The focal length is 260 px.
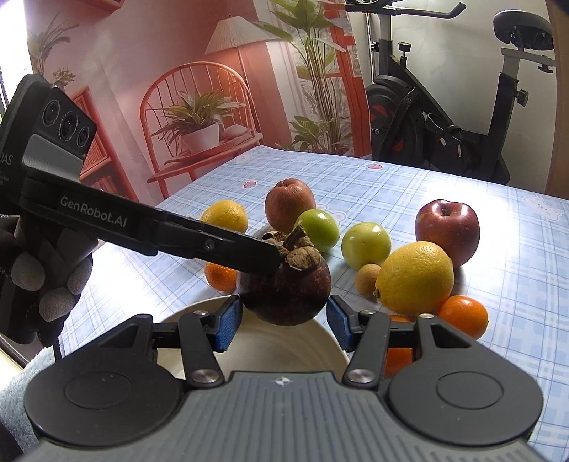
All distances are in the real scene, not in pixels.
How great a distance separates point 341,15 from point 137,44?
831 millimetres

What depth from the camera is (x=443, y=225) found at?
0.199m

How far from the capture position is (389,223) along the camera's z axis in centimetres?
30.8

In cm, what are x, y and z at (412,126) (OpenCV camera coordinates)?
(56.6, -48.0, 100.7)

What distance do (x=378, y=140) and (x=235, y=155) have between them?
0.725m

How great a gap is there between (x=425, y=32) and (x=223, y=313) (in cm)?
150.8

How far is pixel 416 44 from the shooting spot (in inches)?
38.77

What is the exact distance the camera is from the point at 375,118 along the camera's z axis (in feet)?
3.877

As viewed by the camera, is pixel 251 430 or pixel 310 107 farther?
pixel 310 107

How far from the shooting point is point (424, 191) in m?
0.347

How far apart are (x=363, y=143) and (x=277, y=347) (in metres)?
1.180

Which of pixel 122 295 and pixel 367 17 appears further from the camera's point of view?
pixel 367 17

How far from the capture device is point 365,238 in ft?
0.776

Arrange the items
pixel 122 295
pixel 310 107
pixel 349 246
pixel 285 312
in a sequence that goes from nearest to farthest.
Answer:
1. pixel 285 312
2. pixel 349 246
3. pixel 122 295
4. pixel 310 107

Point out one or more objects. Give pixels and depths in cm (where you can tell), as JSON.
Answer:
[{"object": "mangosteen", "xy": [285, 288], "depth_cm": 12.2}, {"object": "cream plate", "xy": [319, 344]}]

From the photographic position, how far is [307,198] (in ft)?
1.007

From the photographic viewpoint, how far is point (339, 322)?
0.333 feet

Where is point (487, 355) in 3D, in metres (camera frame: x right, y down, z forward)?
(0.055, 0.033, 0.051)
